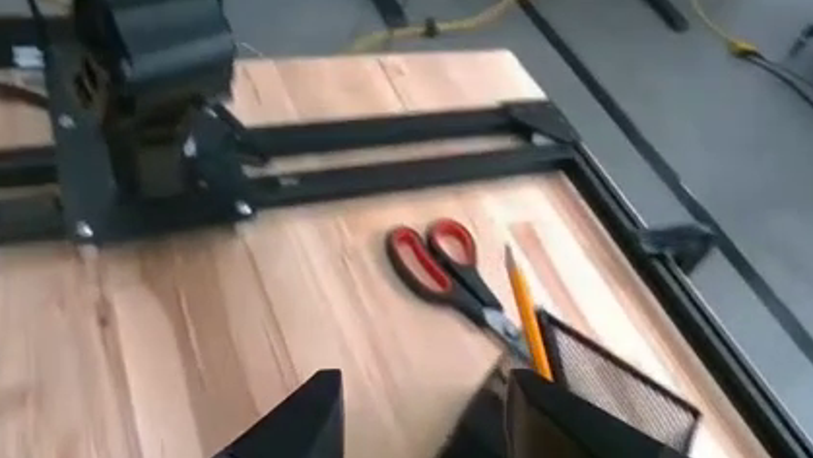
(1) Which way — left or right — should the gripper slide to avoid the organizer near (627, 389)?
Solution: Left.
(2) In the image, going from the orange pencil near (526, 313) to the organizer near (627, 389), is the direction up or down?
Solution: Down.
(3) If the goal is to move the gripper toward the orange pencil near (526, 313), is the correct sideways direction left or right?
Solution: Right.
